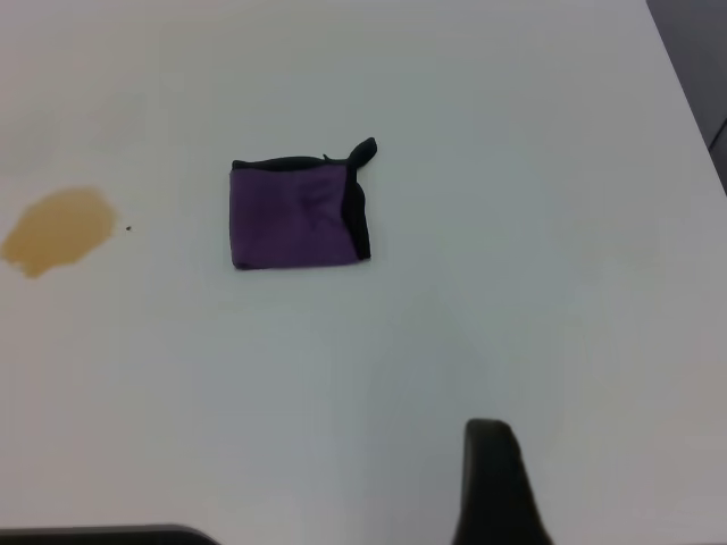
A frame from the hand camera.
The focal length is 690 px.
The surface at (620, 387) and the surface at (464, 124) differ in depth, and the closer of them is the surface at (620, 387).
distance from the surface at (113, 354) to the surface at (620, 387) is roughly 370 mm
Relative to the camera, the surface at (541, 76) sits at a depth of 669 mm.
Between the surface at (113, 354) and the surface at (537, 67), the one that lies farther from the camera is the surface at (537, 67).
A string stretched from the surface at (476, 422) to the surface at (329, 479) would measure 108 mm.
